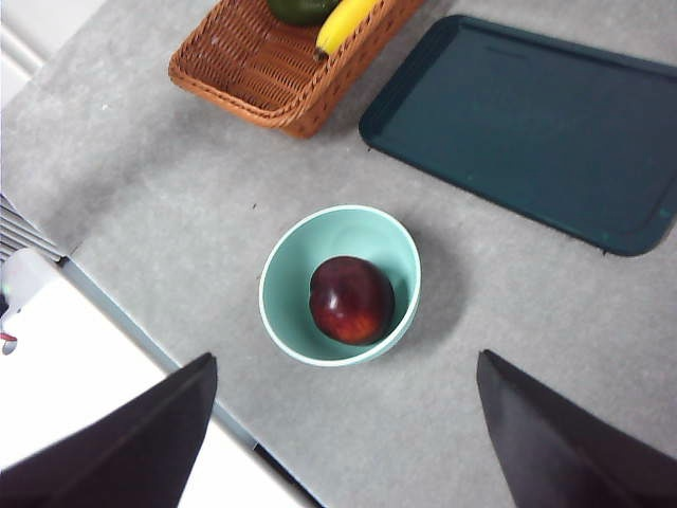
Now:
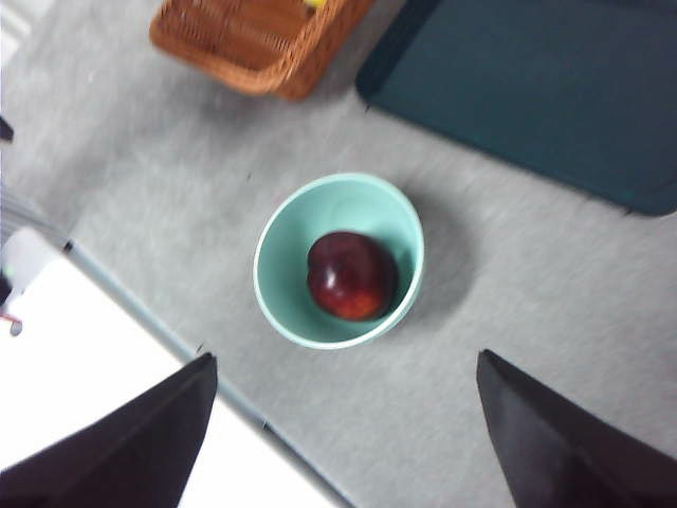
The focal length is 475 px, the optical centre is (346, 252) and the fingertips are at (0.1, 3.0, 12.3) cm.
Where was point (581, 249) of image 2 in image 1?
[563, 284]
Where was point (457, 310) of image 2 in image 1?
[448, 337]
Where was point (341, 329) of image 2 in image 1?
[339, 350]
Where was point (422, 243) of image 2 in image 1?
[419, 271]
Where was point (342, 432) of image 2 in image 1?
[334, 453]
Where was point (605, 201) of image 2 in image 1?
[585, 242]
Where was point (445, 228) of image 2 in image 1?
[439, 260]
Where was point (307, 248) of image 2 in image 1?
[310, 272]
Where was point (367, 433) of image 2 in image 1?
[359, 455]
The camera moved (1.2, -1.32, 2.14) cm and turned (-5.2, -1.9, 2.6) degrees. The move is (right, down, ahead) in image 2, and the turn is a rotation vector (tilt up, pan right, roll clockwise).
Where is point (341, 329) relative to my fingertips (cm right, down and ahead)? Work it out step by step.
In image 1: (339, 350)
Lens distortion: small
Corrected for the turn = (339, 350) rotated by (5.2, 1.9, -2.6) degrees = (358, 306)
Shift in y = 306 - 329 = -23 px
Pixels from centre = 306 - 252 = 54 px
Depth = (focal length * move down - pixels from centre * move ahead) / shift = (475 * (-1.32) - 54 * 2.14) / (-23) = (-627 - 115.56) / (-23) = -742.56 / (-23) = 32.3 cm
Right of the camera = (x - centre x) * depth / focal length = (341 - 346) * 32.3 / 475 = -0.3 cm
Down from the camera = (y - centre y) * depth / focal length = (329 - 252) * 32.3 / 475 = 5.2 cm
Offset = (right, down, depth) - fingertips = (-0.3, 5.2, 32.3) - (0.1, 3.0, 12.3) = (-0.4, 2.2, 20.0) cm
If I closed now, would that point be between the fingertips? no
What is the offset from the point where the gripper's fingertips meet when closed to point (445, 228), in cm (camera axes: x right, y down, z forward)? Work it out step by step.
In image 1: (439, 260)
Lens distortion: small
Corrected for the turn = (439, 260) rotated by (5.2, 1.9, -2.6) degrees = (455, 212)
Shift in y = 212 - 228 = -16 px
Pixels from centre = 212 - 252 = -40 px
Depth = (focal length * move down - pixels from centre * move ahead) / shift = (475 * (-1.32) - (-40) * 2.14) / (-16) = (-627 - (-85.6)) / (-16) = -541.4 / (-16) = 33.8 cm
Right of the camera = (x - centre x) * depth / focal length = (445 - 346) * 33.8 / 475 = 7.0 cm
Down from the camera = (y - centre y) * depth / focal length = (228 - 252) * 33.8 / 475 = -1.7 cm
Offset = (right, down, depth) - fingertips = (7.0, -1.7, 33.8) - (0.1, 3.0, 12.3) = (6.9, -4.7, 21.5) cm
If I closed now, would that point be between the fingertips? no
